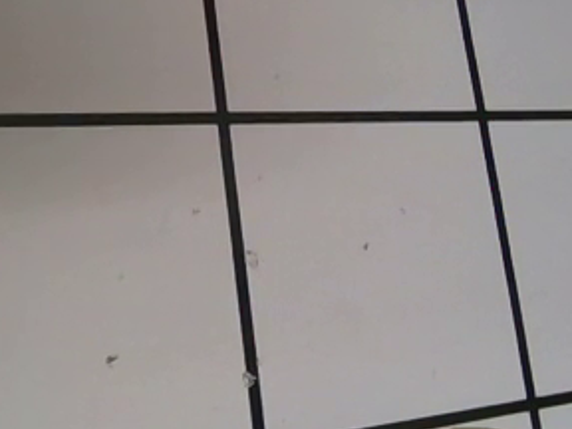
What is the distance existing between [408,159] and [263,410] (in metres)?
0.097

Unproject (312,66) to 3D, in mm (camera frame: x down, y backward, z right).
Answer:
(-49, -259, 9)

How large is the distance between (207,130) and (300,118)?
1.29 inches

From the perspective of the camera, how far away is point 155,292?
224 mm

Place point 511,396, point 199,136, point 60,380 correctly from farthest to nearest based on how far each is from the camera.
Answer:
point 511,396 > point 199,136 > point 60,380

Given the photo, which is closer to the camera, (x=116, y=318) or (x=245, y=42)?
(x=116, y=318)

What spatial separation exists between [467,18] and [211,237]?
0.132 meters

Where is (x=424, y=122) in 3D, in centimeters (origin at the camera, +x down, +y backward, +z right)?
(-3.2, -27.5, 4.7)

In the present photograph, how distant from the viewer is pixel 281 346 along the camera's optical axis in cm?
23.8

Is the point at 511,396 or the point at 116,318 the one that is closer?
the point at 116,318

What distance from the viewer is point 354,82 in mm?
266

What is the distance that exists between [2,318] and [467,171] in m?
0.163

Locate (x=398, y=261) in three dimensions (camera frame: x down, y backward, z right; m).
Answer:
(0.015, -0.261, 0.036)

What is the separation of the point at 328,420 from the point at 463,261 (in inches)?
2.86

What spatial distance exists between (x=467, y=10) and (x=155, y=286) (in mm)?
157

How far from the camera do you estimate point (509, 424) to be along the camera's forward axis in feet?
0.881

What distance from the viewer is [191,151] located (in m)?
0.236

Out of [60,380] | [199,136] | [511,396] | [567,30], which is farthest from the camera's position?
[567,30]

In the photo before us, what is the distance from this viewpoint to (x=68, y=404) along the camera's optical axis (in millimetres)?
208

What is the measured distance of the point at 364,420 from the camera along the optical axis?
0.246 meters

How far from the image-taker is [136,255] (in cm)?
22.3

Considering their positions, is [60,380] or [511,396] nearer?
[60,380]

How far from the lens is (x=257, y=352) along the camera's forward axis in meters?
0.234
